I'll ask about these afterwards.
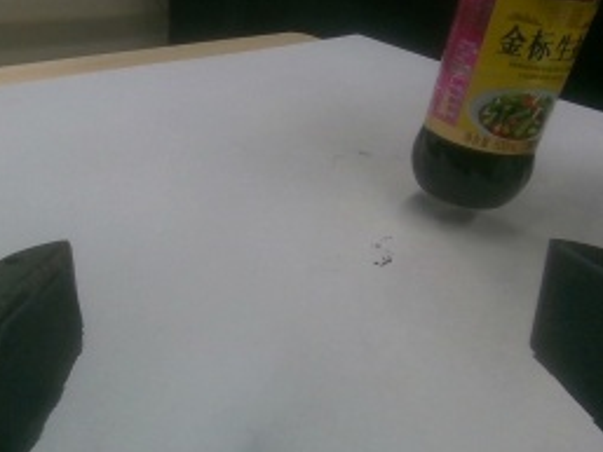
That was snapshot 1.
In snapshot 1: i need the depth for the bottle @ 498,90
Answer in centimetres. about 25.8 cm
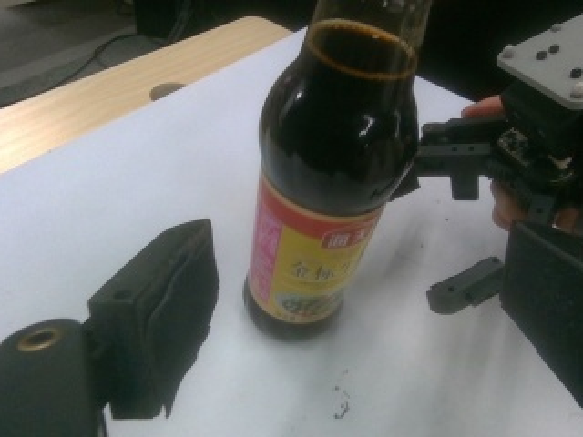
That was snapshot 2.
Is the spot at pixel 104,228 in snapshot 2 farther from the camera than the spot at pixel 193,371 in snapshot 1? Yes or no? yes
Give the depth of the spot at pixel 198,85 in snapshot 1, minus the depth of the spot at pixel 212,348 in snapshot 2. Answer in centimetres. 18.7 cm
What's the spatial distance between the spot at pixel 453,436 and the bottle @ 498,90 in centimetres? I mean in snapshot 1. about 16.5 cm
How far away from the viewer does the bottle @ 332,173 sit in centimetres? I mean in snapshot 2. about 14.4 cm
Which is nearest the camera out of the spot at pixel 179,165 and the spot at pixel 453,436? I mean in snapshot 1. the spot at pixel 453,436
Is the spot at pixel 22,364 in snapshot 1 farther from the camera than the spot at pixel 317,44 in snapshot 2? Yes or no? no
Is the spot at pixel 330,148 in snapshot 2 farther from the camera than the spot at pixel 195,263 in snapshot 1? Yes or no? no
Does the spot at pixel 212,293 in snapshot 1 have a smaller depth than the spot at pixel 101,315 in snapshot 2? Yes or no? no
